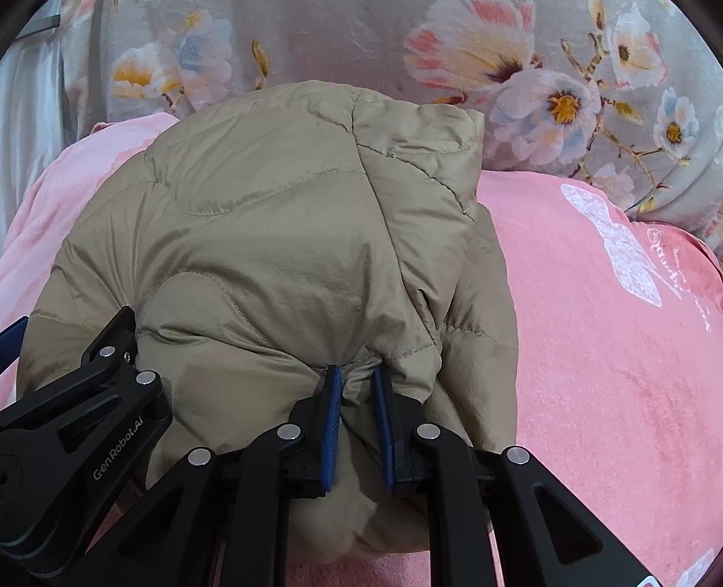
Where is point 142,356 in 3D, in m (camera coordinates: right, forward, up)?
(-0.088, 0.092, -0.024)

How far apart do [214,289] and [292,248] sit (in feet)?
0.11

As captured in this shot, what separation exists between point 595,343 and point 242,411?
0.25m

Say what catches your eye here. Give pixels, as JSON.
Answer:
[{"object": "pink blanket", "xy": [616, 365]}, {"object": "grey floral pillow", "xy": [451, 59]}]

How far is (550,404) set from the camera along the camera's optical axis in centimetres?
14.6

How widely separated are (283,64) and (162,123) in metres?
0.25

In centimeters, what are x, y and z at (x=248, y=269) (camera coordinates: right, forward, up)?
(-4.1, 10.0, 0.9)

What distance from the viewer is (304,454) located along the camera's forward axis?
0.221ft

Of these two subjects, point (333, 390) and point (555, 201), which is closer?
point (333, 390)

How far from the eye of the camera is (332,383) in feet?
0.32

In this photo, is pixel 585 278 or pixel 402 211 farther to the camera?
pixel 585 278

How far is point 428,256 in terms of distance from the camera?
0.366 ft

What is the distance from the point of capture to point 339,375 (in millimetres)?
103

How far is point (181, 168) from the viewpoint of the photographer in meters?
0.12

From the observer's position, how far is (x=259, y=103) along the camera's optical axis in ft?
0.52

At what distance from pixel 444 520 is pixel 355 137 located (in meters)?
0.16

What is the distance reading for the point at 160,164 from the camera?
12.7cm

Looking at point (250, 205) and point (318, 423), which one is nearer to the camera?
point (318, 423)
